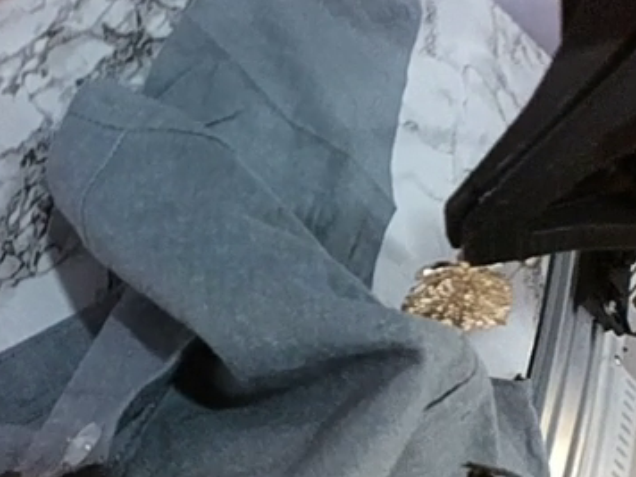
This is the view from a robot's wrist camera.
How far back from the lens is the gold brooch at (460, 293)? (Unit: meters) Just the number. Answer: 0.148
Could you estimate how far point (368, 258) is from the camera? (Unit: meters) Just the number. Answer: 0.338
depth of point (93, 233)
(Unit: meters) Just the number. Answer: 0.175
From the camera, how far is point (322, 136)? (Unit: meters) Just the number. Answer: 0.352
Could you work out the distance between point (170, 54) and the gold brooch at (460, 293)? (Unit: meters) Just the number. Answer: 0.233
